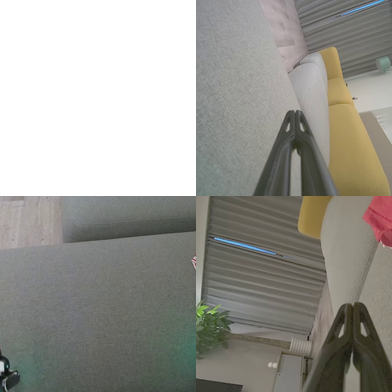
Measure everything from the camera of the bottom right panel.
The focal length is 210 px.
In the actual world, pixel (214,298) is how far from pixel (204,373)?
1.45m.

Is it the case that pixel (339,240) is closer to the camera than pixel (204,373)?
Yes.

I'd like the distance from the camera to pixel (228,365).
3.38m.

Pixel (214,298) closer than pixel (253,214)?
No.

